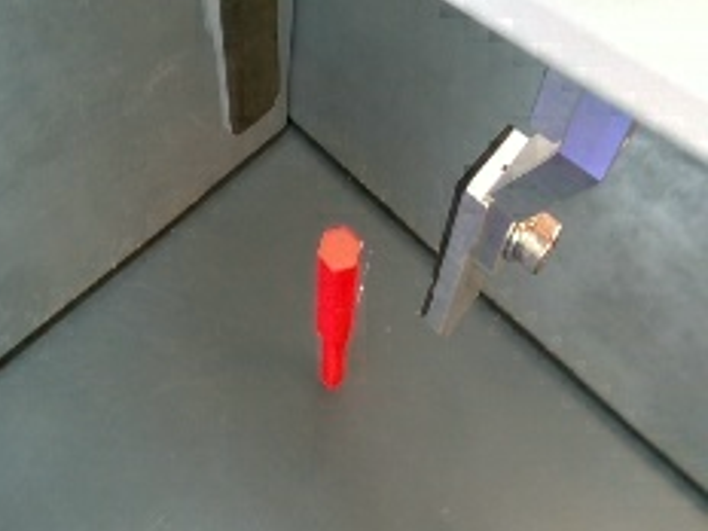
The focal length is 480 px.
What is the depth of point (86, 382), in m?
0.32
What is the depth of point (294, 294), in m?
0.36
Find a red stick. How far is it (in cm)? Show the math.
Position in the image: (334, 303)
Opposite edges: (315, 308), (355, 308)
Size in the image = 355 - 315 = 40 px
True size ≈ 2.2 cm
Depth = focal length * true size / size in the image = 480 * 2.2 / 40 = 26.4 cm
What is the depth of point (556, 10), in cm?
6.4
